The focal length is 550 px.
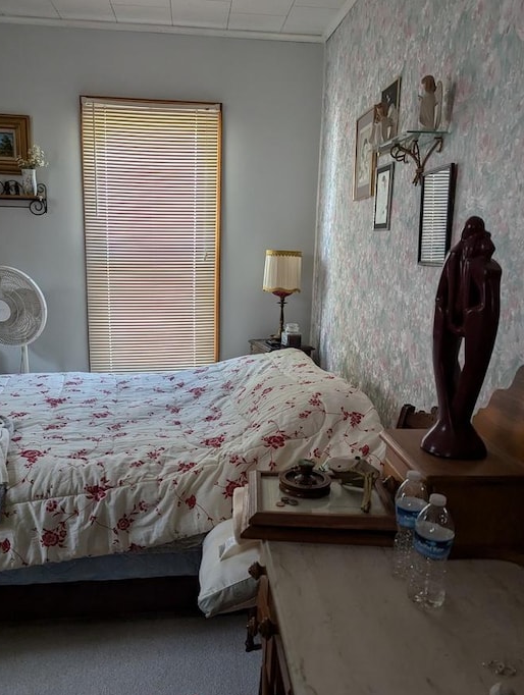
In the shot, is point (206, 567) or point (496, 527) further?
point (206, 567)

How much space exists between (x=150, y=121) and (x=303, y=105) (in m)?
1.03

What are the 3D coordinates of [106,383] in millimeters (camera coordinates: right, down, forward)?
(-863, 202, 3045)

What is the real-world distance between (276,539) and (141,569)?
97 cm

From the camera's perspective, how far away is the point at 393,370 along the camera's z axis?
91.5 inches

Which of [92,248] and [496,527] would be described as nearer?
[496,527]

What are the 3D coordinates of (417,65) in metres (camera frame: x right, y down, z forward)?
(0.59, -1.06, 2.17)

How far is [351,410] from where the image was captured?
2.06 m

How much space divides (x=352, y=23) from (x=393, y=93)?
1011mm

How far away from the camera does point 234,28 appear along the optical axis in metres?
3.63

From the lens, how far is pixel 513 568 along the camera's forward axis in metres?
1.05

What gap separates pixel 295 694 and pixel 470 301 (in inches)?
30.8

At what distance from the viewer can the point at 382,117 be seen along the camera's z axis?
237 centimetres

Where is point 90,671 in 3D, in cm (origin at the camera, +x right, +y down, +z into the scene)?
(-55, 104, 171)

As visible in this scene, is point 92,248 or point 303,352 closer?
point 303,352

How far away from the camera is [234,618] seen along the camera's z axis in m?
1.98

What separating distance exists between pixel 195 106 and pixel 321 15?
37.0 inches

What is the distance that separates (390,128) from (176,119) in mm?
1905

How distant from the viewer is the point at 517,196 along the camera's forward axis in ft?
4.80

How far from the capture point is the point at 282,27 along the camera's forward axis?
3.61m

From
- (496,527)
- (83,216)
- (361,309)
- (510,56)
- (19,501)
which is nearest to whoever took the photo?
(496,527)

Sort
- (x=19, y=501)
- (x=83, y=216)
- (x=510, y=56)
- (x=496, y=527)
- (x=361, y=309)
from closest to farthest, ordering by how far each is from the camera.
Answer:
(x=496, y=527) → (x=510, y=56) → (x=19, y=501) → (x=361, y=309) → (x=83, y=216)

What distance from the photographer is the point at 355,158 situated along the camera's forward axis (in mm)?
3025
